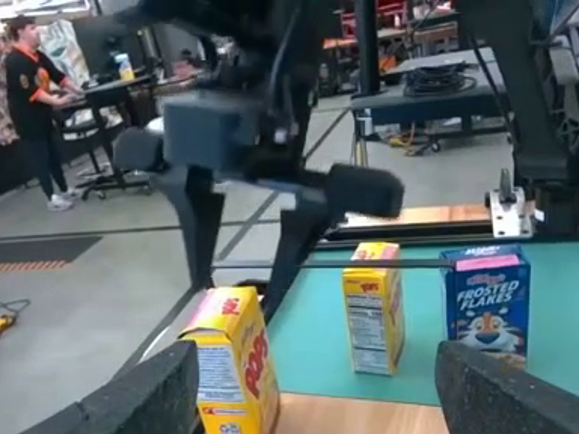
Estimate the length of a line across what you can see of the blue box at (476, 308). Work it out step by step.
True size ~ 7.2 cm
Edge pixels: (446, 311), (529, 305)
Size in the image = sqrt((529 - 446)**2 + (311 - 305)**2) = 83 px
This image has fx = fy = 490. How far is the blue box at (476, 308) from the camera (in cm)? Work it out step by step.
Depth = focal length * true size / size in the image = 490 * 7.2 / 83 = 42.5 cm
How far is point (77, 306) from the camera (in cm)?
276.8
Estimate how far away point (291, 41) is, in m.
0.279
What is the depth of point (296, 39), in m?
0.280
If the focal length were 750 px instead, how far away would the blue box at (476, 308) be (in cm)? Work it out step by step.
Depth = focal length * true size / size in the image = 750 * 7.2 / 83 = 65.1 cm
